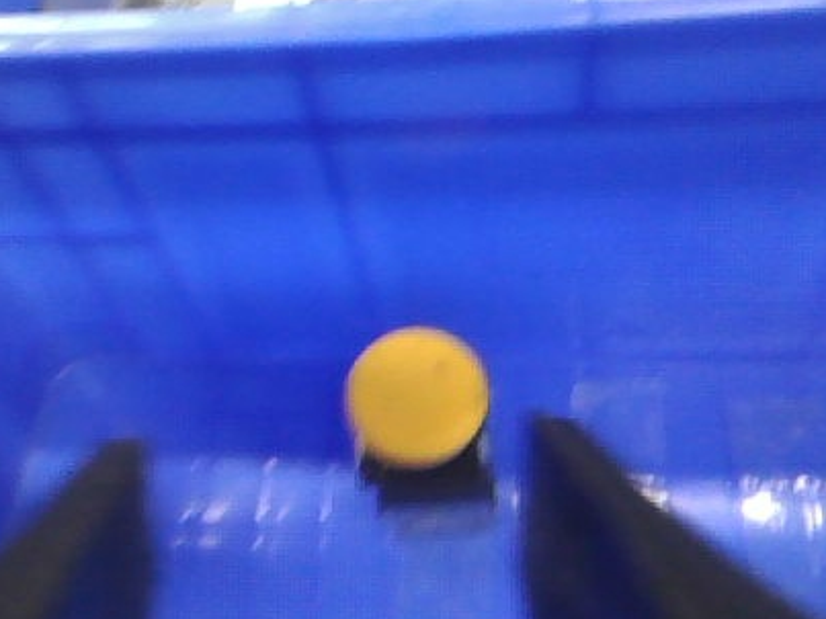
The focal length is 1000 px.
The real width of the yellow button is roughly 3.7cm.
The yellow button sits 26.2cm from the camera.
